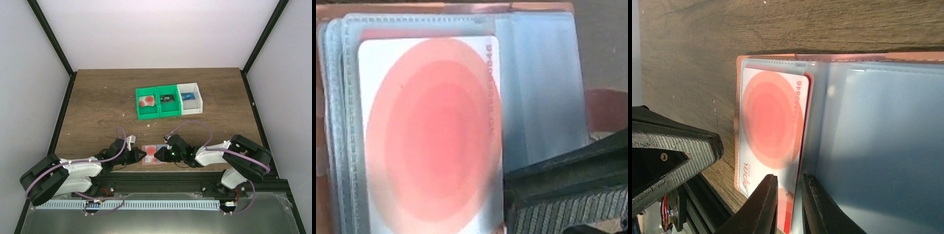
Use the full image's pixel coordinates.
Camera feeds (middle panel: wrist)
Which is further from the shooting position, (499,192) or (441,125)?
(499,192)

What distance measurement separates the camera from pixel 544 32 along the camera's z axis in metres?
0.166

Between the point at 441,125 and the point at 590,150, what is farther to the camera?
the point at 590,150

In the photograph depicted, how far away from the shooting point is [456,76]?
0.404 ft

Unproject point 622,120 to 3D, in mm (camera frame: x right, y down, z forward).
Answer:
(62, 1, 194)

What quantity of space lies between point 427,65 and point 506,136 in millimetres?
43

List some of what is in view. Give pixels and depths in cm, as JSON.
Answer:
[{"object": "whitish credit card", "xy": [433, 140], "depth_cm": 11.8}]

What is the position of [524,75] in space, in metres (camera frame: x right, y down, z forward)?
(0.018, -0.014, 0.156)

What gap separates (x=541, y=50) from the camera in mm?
165

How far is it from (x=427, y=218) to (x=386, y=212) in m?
0.014

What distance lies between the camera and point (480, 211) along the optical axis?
0.136 m

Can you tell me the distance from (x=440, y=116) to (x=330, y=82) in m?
0.034

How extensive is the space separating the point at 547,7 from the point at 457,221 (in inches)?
3.65

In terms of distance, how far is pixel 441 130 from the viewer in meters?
0.120

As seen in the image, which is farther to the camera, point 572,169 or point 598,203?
point 572,169

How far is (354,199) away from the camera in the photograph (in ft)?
0.331

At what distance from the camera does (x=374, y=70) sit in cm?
10.1

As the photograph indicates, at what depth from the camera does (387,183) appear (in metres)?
0.107
